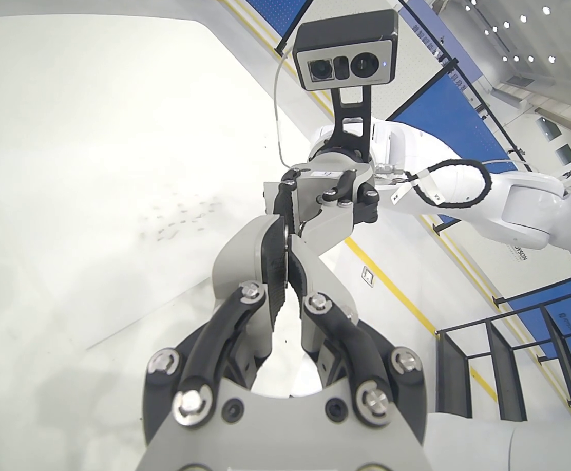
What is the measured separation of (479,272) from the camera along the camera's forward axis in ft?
10.446

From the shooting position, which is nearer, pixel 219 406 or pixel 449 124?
pixel 219 406

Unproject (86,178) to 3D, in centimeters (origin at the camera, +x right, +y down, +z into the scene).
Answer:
(-21.2, -6.1, 25.7)

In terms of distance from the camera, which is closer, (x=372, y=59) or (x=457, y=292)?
(x=372, y=59)

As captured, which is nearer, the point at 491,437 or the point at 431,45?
the point at 491,437

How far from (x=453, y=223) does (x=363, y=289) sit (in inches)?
82.34

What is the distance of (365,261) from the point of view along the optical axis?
188.8 cm

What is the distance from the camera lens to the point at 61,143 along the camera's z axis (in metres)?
0.257

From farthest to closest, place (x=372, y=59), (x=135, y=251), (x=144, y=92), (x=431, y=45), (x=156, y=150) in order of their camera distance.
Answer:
(x=431, y=45)
(x=144, y=92)
(x=156, y=150)
(x=135, y=251)
(x=372, y=59)

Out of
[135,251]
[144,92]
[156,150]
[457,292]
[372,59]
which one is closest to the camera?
[372,59]

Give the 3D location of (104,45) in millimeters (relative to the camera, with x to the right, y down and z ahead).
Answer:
(-273, -286, 354)

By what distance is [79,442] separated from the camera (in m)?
0.169

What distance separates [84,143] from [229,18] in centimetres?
297.5

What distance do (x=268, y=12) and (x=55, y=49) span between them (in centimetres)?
316.1

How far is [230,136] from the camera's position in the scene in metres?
0.442

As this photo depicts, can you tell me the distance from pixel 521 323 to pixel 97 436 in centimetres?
461.7

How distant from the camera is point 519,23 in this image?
324.8 cm

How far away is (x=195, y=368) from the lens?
64 mm

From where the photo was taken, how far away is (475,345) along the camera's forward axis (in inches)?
90.14

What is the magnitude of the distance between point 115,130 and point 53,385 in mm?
281

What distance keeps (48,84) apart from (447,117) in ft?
10.002

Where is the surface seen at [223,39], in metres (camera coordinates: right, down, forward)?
(-0.550, -1.723, 2.124)

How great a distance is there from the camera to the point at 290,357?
0.323 m
